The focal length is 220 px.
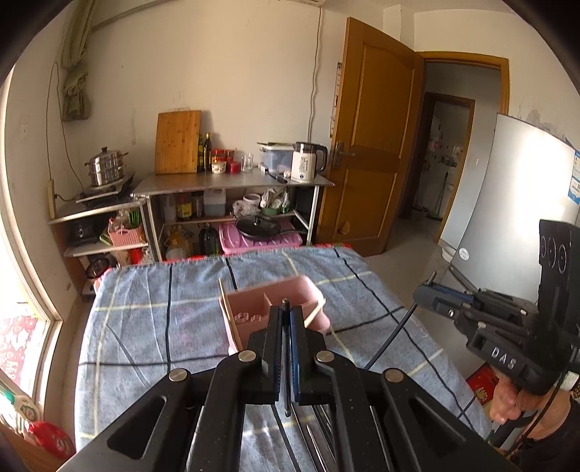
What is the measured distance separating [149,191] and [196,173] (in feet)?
1.372

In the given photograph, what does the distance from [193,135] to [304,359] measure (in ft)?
5.066

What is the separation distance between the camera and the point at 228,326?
280mm

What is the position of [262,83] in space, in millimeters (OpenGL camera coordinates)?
(-174, 1197, -1225)

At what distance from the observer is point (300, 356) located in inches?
3.17

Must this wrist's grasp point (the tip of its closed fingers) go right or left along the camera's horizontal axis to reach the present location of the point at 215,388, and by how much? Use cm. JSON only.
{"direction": "left", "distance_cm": 2.3}

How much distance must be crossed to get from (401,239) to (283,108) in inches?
77.42

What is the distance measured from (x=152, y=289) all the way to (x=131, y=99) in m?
1.421

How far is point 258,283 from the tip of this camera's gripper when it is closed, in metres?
0.425

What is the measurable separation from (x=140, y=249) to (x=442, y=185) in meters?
4.313

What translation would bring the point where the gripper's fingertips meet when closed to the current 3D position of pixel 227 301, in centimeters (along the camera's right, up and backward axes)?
(-8.3, -3.1, -16.8)

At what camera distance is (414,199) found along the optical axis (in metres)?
3.023

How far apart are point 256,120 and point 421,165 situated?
8.539 feet

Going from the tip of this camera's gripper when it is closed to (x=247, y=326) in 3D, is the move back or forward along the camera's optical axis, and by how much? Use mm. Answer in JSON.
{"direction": "forward", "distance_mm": 169}

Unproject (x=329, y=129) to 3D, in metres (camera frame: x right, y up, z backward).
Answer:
(0.342, 1.009, -1.582)

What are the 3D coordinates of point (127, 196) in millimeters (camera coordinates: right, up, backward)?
(-889, 323, -977)

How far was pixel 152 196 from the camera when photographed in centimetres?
106.8

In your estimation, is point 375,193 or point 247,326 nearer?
point 247,326

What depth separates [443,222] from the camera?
238.3 centimetres

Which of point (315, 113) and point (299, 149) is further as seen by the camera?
point (315, 113)

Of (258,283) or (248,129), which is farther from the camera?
(248,129)

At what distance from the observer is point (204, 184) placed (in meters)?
1.138

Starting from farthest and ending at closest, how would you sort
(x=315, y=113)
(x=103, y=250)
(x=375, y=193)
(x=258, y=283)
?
(x=375, y=193)
(x=315, y=113)
(x=103, y=250)
(x=258, y=283)

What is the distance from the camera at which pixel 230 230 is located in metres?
1.491

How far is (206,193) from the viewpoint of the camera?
4.654 feet

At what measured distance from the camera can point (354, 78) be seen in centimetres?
106.1

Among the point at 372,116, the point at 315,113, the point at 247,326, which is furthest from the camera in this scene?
the point at 315,113
